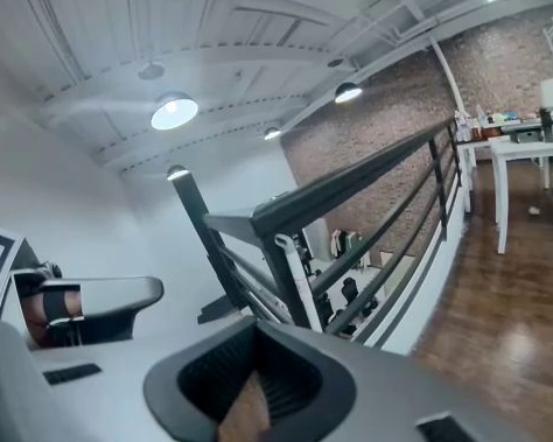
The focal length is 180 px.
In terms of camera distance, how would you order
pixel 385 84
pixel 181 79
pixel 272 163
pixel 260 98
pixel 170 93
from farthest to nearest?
pixel 272 163 > pixel 260 98 > pixel 385 84 > pixel 181 79 > pixel 170 93

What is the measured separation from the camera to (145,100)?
1.990 m

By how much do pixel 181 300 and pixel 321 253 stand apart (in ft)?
17.201

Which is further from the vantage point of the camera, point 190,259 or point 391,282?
point 190,259

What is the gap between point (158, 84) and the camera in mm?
1832

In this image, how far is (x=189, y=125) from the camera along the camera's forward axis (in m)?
3.270

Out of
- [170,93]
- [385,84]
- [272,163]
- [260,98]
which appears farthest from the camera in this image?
[272,163]

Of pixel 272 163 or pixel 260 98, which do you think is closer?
pixel 260 98

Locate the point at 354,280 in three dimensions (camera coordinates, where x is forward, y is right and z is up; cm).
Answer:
(402.6, 189.7, -142.4)

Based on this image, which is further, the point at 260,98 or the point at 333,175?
the point at 260,98

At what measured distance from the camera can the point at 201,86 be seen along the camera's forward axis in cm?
243.9

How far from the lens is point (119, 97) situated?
1.570 metres

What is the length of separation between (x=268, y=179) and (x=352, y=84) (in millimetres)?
4004

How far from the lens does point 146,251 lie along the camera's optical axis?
360.2 cm

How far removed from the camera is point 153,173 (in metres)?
4.160

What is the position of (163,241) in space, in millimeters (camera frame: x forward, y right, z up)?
(4347, -3165, -594)

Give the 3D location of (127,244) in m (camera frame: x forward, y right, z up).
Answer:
(2.660, -2.827, -0.446)

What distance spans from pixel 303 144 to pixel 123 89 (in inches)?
204.04

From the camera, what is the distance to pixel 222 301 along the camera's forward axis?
508.2 cm

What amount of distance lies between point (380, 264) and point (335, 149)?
12.438ft

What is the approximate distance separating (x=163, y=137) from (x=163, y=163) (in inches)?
62.28

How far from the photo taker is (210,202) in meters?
5.056

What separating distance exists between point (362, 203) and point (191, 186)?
488.1 centimetres
